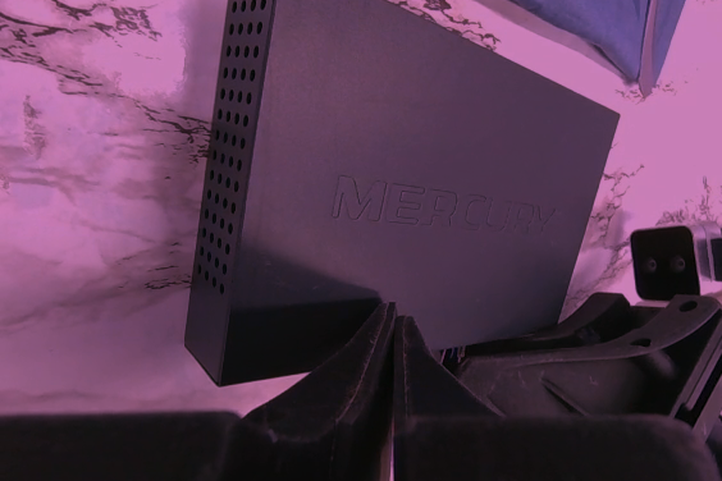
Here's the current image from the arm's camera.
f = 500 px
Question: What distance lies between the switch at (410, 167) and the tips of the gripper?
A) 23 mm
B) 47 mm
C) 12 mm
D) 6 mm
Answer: B

